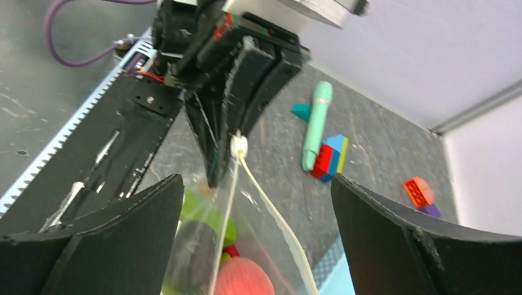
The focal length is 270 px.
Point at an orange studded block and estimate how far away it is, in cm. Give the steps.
Position in the image: (417, 187)
Edge pixels: (412, 179), (427, 205)
Apparent span = sqrt((427 - 412)**2 + (205 - 179)**2) = 30 px
Real span ~ 6.4 cm
Depth = focal length * real span / apparent span = 270 * 6.4 / 30 = 57.6 cm
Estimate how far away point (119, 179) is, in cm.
38.2
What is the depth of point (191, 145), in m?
0.453
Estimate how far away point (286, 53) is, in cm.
17.9
